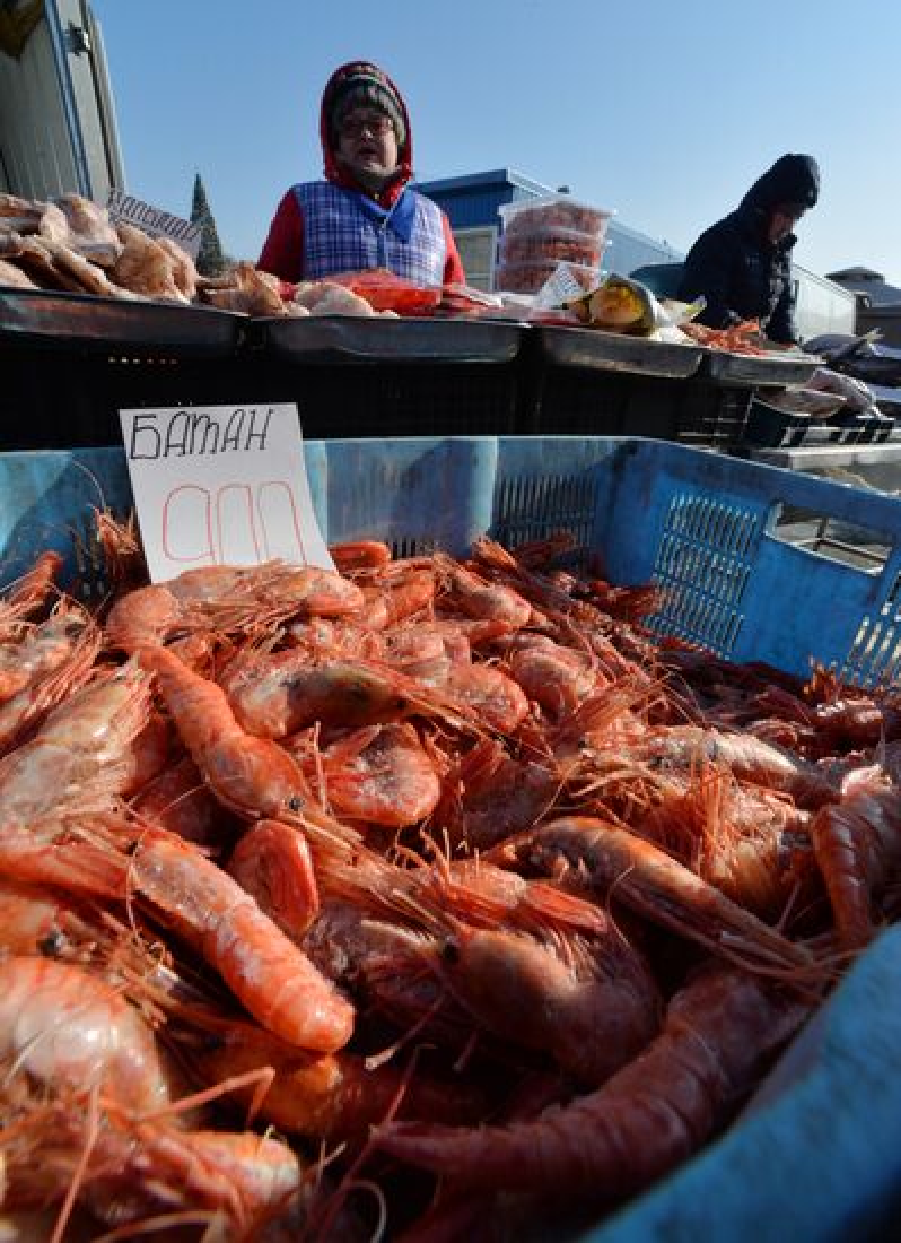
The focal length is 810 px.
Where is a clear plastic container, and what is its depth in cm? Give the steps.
Position in the image: (554, 215)
Edge pixels: (500, 213), (608, 218)
Apparent size = sqrt((608 - 500)**2 + (218 - 213)**2) = 108 px
Physical size ~ 18.3 cm
Distance from the camera = focal length * physical size / apparent size = 810 * 18.3 / 108 = 137.2 cm
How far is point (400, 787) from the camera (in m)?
0.526
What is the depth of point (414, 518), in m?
0.805
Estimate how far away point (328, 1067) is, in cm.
41.4
